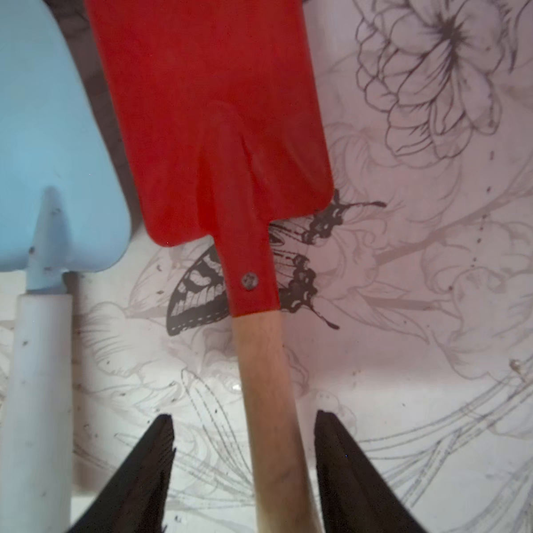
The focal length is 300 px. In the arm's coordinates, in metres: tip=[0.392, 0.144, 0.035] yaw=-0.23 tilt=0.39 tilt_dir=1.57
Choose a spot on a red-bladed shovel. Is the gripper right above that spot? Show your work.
Red-bladed shovel: at (209, 63)
Where the gripper would land: (247, 432)
Offset right in the image ≈ -0.014 m
Offset up in the image ≈ 0.110 m
Image right, in the arm's axes = (cos(yaw), sin(yaw)) = (cos(-0.23), sin(-0.23)) = (0.974, -0.228)
Image up, in the arm's axes = (-sin(yaw), cos(yaw)) = (0.228, 0.974)
Move = offset right × image right + offset up × image up = -0.014 × (0.974, -0.228) + 0.110 × (0.228, 0.974) = (0.011, 0.110) m
Target = tip + move = (0.392, 0.144) + (0.011, 0.110) = (0.403, 0.254) m
Length of the move = √(0.011² + 0.110²) = 0.111 m
Lined up (within 0.02 m)? 0.111 ≥ 0.02, so no
